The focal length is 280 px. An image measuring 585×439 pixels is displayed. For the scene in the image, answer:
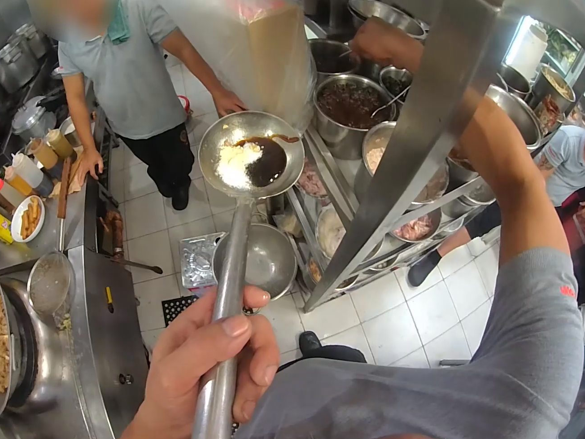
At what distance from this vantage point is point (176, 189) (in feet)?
4.905

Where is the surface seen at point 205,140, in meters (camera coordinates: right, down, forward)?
(-0.111, -0.101, 0.330)

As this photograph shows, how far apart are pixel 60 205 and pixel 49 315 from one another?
0.388 m

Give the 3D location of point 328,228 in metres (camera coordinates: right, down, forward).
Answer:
(0.087, 0.023, 0.666)

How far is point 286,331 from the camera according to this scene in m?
1.367

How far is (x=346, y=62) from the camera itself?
44.3cm

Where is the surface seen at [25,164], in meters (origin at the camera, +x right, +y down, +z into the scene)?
(-0.943, -0.171, 0.620)

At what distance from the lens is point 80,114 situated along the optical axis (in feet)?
2.443

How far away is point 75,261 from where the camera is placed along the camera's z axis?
68.6cm

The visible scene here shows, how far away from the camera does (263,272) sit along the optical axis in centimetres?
118.1

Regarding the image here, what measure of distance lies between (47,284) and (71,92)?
0.708m

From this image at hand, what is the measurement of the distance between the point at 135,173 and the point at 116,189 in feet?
0.582

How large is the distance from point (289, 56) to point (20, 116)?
1.451 m

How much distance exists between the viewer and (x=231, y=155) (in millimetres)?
355

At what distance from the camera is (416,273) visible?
1.514 metres

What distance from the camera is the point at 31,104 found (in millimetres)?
825

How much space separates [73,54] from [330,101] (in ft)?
3.037
